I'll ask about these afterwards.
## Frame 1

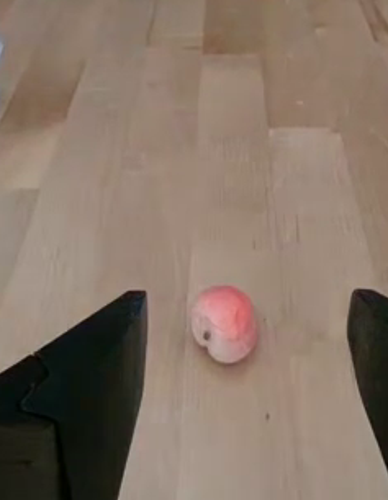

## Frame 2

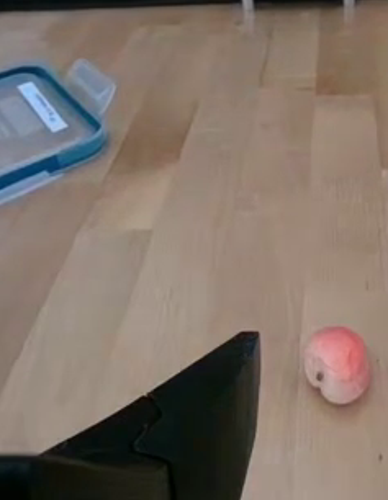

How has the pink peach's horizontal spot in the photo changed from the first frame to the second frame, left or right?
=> right
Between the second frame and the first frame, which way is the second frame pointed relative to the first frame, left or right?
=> left
